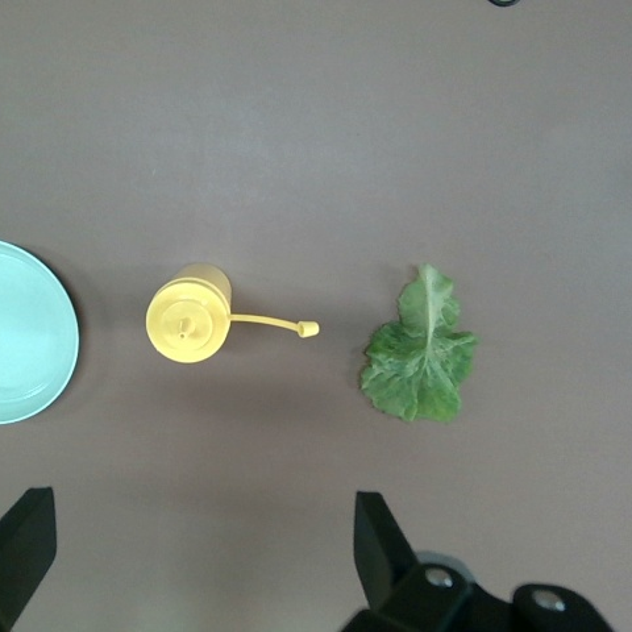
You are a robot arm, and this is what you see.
(1) If only the bottle can move, must it move right to line up with the gripper? Write 1 for yes and 0 for no.
Solution: 1
(2) If we want the gripper closer to the leaf, do we nudge it right or left?
Solution: right
